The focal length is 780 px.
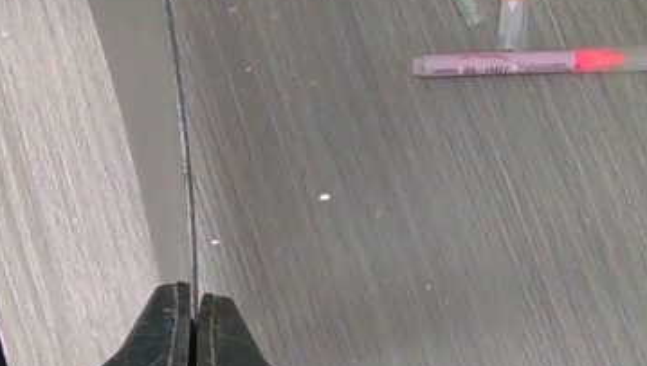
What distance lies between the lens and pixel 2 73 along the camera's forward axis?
424 millimetres

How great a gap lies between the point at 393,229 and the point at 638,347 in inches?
5.25

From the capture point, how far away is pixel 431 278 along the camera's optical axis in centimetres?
41.2

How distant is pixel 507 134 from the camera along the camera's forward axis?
424 mm

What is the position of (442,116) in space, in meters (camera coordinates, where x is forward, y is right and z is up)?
(0.425, 0.060, 0.034)

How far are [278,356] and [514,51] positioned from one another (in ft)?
0.654

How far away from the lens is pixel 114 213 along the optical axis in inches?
16.27

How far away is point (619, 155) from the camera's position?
42.4 centimetres

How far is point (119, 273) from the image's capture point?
409 millimetres

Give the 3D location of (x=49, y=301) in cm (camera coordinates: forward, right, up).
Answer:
(40.5, -14.9, -6.5)

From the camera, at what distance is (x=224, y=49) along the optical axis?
1.403ft

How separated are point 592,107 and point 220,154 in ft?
0.636

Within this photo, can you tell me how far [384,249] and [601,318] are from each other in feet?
0.368

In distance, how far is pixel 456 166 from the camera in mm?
421

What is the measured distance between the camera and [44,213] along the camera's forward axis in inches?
16.23

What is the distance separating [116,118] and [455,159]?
0.183m

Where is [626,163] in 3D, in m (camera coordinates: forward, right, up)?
(0.423, 0.152, 0.009)

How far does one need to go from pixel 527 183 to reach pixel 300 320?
0.137 metres
